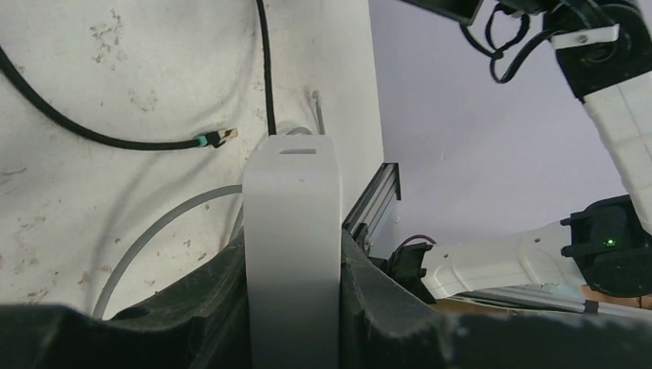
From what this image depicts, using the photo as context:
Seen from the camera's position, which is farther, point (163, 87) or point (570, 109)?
point (570, 109)

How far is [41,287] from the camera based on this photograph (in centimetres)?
23.8

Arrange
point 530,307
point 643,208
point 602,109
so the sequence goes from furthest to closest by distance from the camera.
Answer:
point 530,307 > point 643,208 > point 602,109

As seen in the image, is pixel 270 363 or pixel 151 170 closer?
pixel 270 363

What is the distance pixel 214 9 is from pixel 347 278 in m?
0.33

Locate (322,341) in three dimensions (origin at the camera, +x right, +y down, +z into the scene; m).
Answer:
(-0.001, 0.039, 0.102)

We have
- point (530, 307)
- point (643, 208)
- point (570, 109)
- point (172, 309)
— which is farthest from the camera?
point (530, 307)

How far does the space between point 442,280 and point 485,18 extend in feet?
1.40

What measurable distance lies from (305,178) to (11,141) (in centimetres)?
21.2

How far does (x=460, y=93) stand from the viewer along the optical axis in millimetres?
756

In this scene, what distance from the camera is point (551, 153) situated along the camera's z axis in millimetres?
752

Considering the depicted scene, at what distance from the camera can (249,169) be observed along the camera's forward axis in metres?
0.10

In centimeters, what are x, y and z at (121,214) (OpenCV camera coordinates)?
(-14.6, 2.2, 28.7)

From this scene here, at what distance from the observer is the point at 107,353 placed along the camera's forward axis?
4.1cm

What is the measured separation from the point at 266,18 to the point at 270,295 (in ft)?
1.24

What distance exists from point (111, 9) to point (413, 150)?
666 mm

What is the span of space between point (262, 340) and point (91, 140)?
0.724 ft

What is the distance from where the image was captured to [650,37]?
0.30 metres

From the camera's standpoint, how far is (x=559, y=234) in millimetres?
476

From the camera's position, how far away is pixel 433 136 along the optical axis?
817mm

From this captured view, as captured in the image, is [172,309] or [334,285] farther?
[334,285]

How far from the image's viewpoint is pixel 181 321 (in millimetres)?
63

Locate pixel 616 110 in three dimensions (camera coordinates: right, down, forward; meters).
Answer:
(0.234, -0.060, 0.337)
